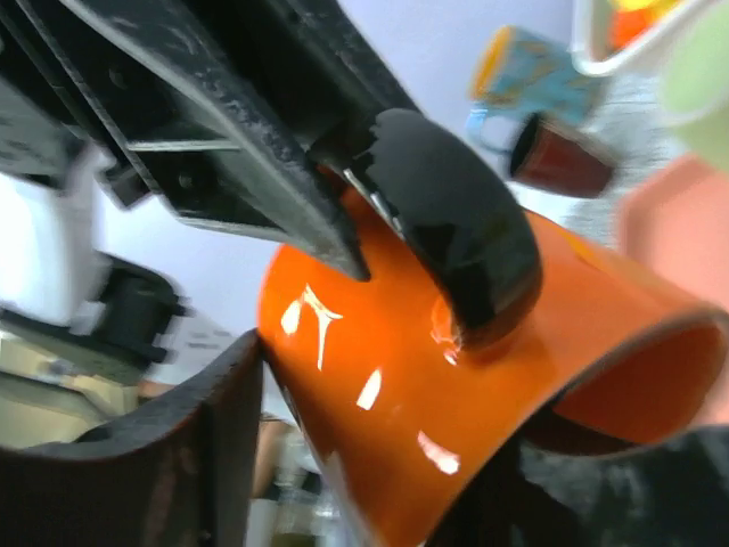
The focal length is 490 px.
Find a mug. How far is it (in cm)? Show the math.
Position in the image: (529, 82)
Edges: (475, 76), (583, 121)
Span in the image = √((583 - 475)² + (121 - 76)²) = 117 px
Physical span ≈ 12.3 cm
Distance from the camera = focal length × physical span / span in the image = 490 × 12.3 / 117 = 51.5 cm
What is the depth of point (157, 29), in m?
0.09
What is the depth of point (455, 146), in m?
0.09
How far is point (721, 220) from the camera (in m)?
0.30
